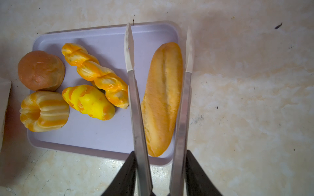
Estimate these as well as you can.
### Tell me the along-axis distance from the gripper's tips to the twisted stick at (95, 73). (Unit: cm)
About 16.3 centimeters, forward only.

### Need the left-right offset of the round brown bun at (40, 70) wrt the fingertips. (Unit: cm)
Approximately 25.4 centimeters left.

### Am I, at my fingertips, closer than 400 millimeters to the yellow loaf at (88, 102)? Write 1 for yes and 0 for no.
1

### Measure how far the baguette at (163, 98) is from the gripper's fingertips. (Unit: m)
0.096 meters in a straight line.

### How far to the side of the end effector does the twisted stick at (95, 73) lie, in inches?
Something like 5.1 inches left.

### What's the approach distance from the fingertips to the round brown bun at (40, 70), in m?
The round brown bun at (40, 70): 0.177 meters.

